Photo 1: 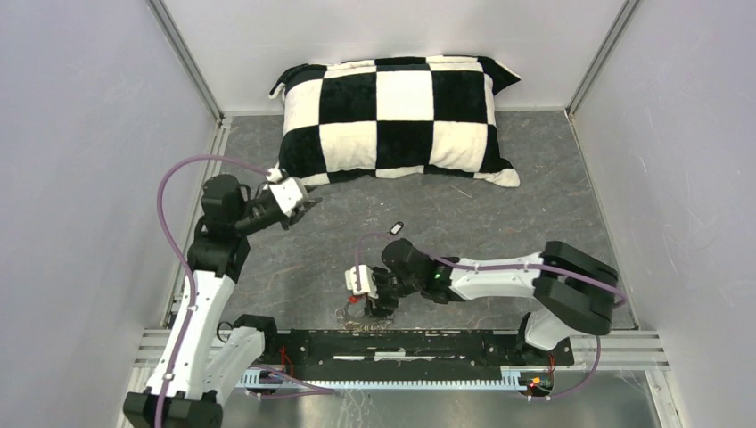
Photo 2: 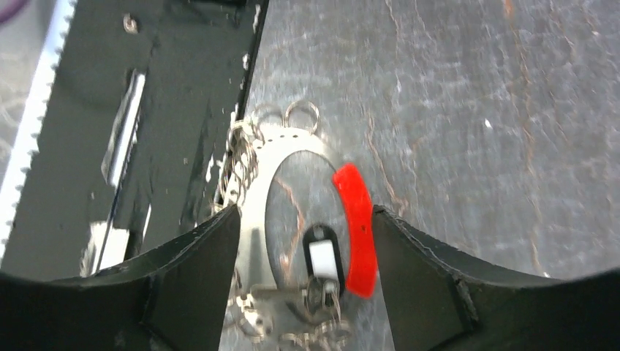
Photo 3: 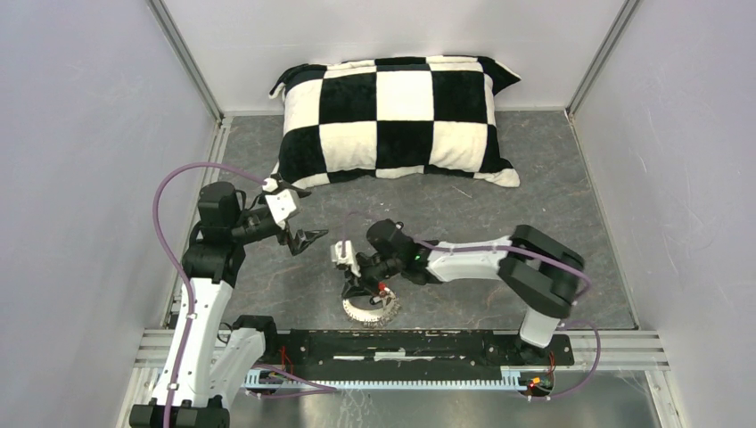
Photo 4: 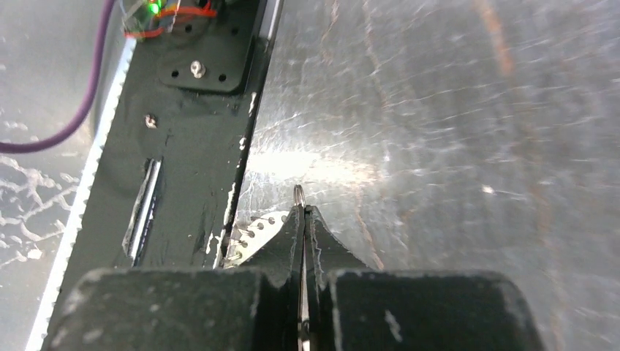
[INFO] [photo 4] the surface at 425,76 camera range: 217 mm.
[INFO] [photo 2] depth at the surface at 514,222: 205 mm.
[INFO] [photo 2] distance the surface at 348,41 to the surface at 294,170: 95 mm.
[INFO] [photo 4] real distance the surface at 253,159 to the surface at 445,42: 158 mm.
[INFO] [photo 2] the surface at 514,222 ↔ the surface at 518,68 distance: 106 mm.
